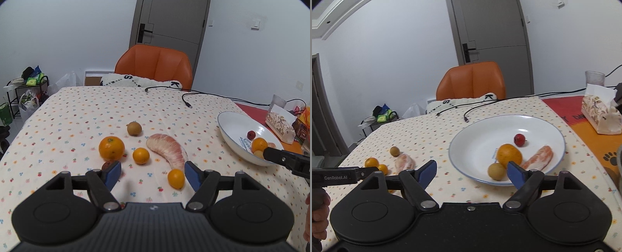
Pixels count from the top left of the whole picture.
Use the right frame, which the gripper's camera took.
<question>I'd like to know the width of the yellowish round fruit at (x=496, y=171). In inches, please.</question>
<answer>1.1 inches</answer>
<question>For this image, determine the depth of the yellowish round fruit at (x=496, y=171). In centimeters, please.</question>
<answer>20.0 centimeters</answer>
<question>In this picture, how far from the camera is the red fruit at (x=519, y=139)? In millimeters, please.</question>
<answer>268 millimeters</answer>
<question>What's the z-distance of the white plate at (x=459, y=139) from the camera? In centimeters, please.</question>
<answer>29.0 centimeters</answer>
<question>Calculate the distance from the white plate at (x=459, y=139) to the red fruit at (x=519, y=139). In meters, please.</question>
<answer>0.119 meters</answer>
